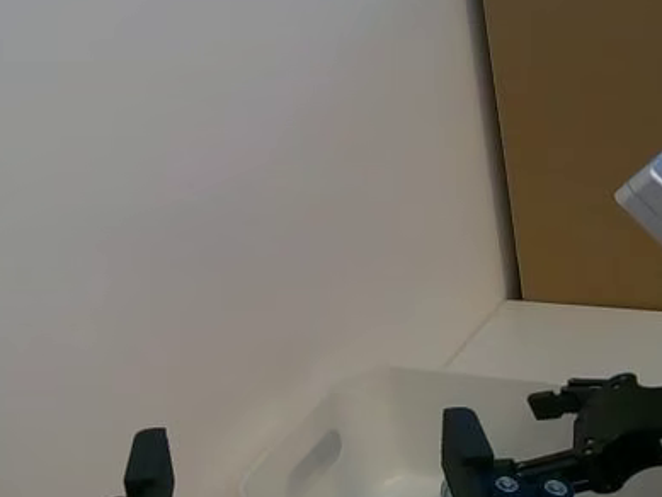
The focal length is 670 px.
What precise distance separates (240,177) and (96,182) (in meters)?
0.135

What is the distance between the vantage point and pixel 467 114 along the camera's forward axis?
2.825 feet

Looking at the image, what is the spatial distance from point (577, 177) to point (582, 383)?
0.469 metres

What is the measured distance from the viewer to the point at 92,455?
0.432 metres

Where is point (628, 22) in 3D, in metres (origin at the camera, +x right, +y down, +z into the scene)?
(0.337, -0.257, 0.775)

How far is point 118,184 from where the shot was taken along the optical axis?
1.449 feet

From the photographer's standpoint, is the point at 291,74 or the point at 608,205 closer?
the point at 291,74

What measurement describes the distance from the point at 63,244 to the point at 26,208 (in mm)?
33

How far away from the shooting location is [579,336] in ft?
2.770

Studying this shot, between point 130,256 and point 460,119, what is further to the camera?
point 460,119

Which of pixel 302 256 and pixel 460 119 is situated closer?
pixel 302 256

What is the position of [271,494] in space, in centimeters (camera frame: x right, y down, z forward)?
(-4.6, 18.8, 51.9)

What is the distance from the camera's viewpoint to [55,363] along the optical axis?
408 mm

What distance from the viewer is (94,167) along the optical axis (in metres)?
0.426

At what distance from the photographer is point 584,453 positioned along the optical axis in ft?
1.297

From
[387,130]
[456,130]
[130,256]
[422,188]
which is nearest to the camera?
[130,256]

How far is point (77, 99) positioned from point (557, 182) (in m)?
0.651

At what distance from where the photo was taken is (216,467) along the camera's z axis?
523 mm

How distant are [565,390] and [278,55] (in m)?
0.345

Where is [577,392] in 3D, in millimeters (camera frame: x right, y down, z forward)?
(160, 93, 454)

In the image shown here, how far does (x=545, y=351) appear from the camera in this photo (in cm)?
82.4

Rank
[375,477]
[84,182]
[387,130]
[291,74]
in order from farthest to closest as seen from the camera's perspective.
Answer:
[387,130] → [375,477] → [291,74] → [84,182]

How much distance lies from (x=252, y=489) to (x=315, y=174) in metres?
0.274
